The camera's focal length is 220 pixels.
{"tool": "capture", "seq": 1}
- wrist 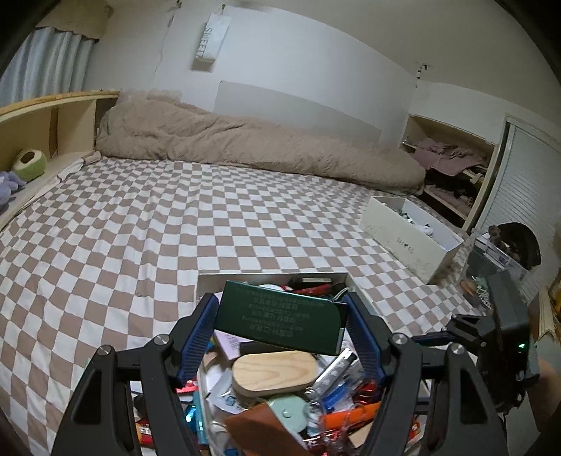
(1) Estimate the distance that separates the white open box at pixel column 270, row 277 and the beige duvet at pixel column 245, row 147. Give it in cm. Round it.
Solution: Estimated: 77cm.
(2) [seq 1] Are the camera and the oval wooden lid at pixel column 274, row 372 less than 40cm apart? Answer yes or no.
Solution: yes
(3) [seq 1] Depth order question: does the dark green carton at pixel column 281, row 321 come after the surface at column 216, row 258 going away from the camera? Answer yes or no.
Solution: no
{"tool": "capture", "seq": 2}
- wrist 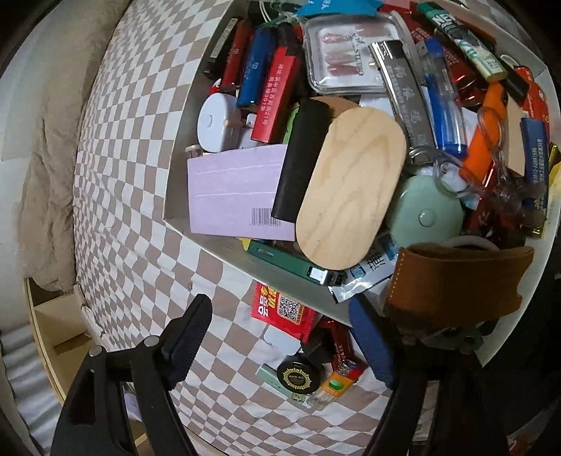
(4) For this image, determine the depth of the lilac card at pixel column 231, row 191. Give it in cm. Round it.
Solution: About 15cm.
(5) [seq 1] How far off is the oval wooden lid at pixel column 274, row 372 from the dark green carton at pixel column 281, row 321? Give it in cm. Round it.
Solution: Approximately 13cm.
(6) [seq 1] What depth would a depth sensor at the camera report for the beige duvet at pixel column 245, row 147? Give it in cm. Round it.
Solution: Looks like 92cm.
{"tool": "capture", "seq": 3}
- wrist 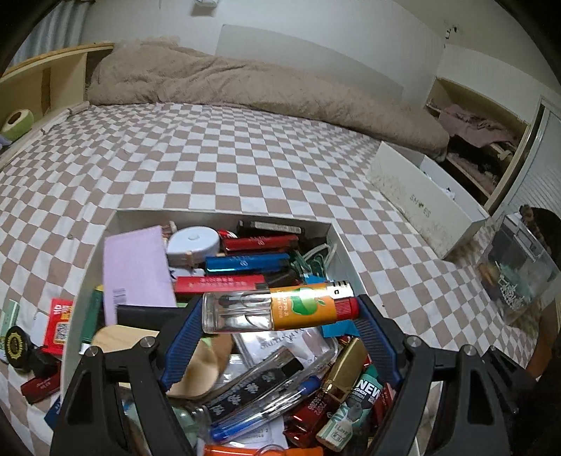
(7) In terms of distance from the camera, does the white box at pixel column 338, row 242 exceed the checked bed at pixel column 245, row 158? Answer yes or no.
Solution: no
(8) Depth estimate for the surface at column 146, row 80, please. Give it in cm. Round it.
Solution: About 55cm from the camera.
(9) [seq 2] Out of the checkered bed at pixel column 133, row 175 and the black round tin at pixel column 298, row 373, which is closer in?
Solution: Closer: the black round tin
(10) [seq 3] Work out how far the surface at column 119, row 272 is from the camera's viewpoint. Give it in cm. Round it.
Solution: 15cm from the camera.
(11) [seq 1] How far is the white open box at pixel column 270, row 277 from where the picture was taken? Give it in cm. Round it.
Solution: Its depth is about 34cm.
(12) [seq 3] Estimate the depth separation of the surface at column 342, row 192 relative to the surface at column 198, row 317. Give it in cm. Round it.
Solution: The surface at column 342, row 192 is 35cm farther back.
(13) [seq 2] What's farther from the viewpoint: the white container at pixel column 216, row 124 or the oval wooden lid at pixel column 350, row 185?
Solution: The white container, I'd say.
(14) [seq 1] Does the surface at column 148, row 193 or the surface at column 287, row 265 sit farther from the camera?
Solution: The surface at column 148, row 193 is more distant.
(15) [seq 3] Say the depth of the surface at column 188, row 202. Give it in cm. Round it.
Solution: Looks like 30cm.
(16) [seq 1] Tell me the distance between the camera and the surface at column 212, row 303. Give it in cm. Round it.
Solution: About 10cm from the camera.
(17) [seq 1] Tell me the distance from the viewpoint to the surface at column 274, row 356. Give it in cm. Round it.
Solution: The surface at column 274, row 356 sits about 21cm away.
